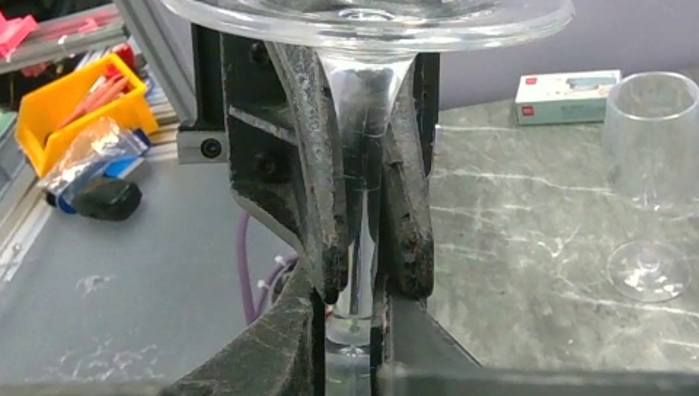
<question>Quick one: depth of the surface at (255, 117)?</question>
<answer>The depth is 17 cm.</answer>
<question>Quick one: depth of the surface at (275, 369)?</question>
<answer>The depth is 8 cm.</answer>
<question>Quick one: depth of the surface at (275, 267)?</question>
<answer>The depth is 65 cm.</answer>
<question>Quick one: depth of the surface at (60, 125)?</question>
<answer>The depth is 92 cm.</answer>
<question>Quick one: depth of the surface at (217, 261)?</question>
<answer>The depth is 68 cm.</answer>
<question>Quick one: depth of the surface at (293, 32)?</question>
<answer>The depth is 11 cm.</answer>
